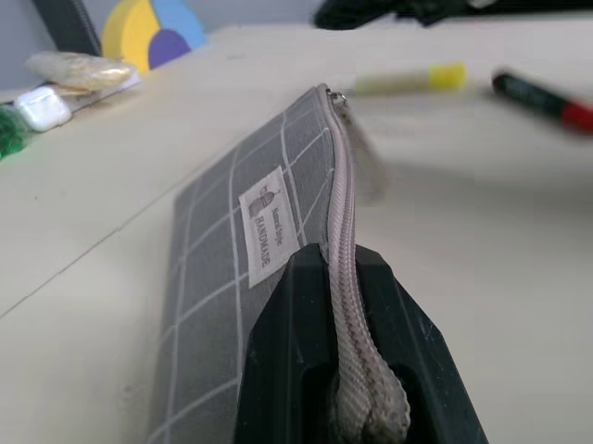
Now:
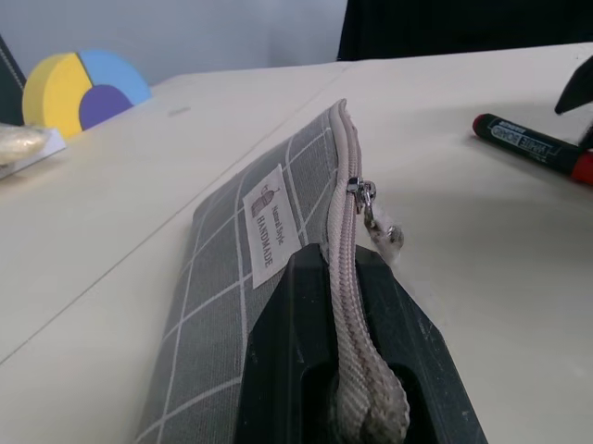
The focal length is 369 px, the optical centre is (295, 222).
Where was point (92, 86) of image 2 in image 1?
[159, 29]
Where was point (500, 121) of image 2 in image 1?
[514, 81]
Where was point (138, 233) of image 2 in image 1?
[219, 145]
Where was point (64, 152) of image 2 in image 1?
[138, 85]
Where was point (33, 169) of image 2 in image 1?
[116, 97]
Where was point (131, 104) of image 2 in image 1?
[189, 49]
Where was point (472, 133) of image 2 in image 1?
[491, 90]
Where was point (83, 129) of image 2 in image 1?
[151, 67]
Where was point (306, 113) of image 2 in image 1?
[351, 66]
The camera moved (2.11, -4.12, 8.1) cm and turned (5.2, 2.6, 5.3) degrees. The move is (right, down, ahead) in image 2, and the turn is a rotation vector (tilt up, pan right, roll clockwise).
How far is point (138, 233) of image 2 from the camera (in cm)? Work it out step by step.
Match in image 1: (219, 145)
Lens distortion: small
Corrected for the turn = (219, 145) rotated by (-5.2, -2.6, -5.3) degrees = (197, 187)
Disparity in x = 197 - 138 = 59 px
Pixels from centre = 197 - 295 = -98 px
Depth = (focal length * move right - pixels from centre * move ahead) / disparity = (369 * 2.11 - (-98) * 8.1) / 59 = (778.59 - (-793.8)) / 59 = 1572.39 / 59 = 26.7 cm
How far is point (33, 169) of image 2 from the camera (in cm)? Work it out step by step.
Match in image 1: (116, 97)
Lens distortion: small
Corrected for the turn = (116, 97) rotated by (-5.2, -2.6, -5.3) degrees = (90, 148)
Disparity in x = 90 - 33 = 57 px
Pixels from centre = 90 - 295 = -205 px
Depth = (focal length * move right - pixels from centre * move ahead) / disparity = (369 * 2.11 - (-205) * 8.1) / 57 = (778.59 - (-1660.5)) / 57 = 2439.09 / 57 = 42.8 cm
